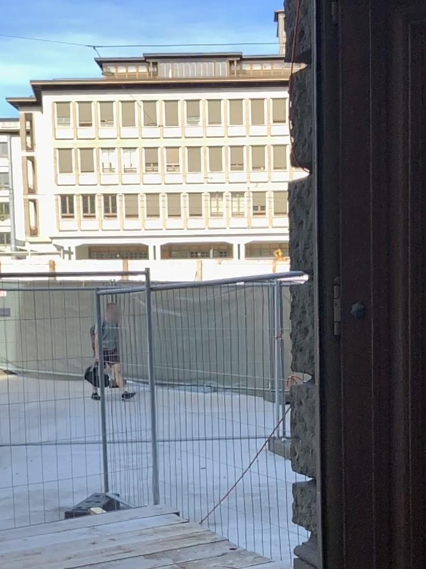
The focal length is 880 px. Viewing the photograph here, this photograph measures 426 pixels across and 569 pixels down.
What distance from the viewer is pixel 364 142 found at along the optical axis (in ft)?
11.2

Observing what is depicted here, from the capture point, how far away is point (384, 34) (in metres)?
3.37

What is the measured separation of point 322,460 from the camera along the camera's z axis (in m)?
3.52

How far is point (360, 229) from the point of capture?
11.2 feet

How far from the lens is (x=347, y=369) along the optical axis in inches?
136

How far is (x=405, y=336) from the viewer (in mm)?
3288
